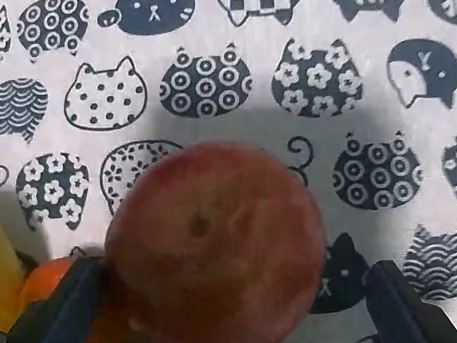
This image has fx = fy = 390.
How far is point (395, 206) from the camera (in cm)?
15.8
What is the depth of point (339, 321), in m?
0.149
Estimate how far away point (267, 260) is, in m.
0.101
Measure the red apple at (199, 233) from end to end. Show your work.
Real span ≈ 6.5 cm
Opposite edges: (146, 172), (288, 334)
Apparent span = sqrt((288 - 146)^2 + (334 - 172)^2) = 215 px
